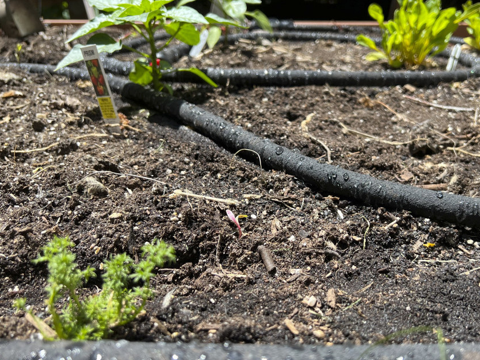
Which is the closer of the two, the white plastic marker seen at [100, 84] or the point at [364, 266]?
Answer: point at [364, 266]
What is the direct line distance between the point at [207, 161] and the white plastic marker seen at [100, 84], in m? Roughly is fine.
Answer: 0.13
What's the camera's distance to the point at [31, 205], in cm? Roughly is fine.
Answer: 43
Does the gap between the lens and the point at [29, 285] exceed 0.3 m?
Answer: yes
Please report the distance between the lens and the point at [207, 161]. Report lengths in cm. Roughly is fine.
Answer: 50
